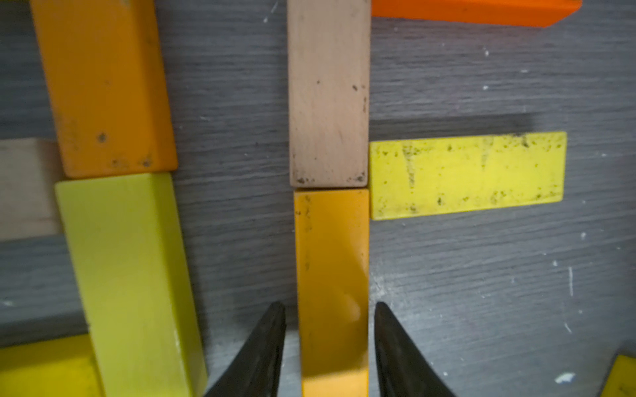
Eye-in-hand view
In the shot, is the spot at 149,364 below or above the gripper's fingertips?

In the shot, the spot at 149,364 is below the gripper's fingertips.

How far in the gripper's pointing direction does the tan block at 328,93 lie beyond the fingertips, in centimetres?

2.3 centimetres or so.

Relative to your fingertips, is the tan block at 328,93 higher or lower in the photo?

The tan block at 328,93 is higher in the photo.

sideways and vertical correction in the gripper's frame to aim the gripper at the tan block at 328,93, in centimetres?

The in-plane displacement from the gripper axis to the tan block at 328,93 amounts to 0.2 centimetres to the right and 8.1 centimetres up.

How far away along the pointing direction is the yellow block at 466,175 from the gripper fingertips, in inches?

Looks like 0.9 inches.

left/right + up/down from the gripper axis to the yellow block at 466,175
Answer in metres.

Go 0.058 metres to the right and 0.052 metres up.

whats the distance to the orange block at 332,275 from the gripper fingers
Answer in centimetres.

Distance is 2.4 centimetres.

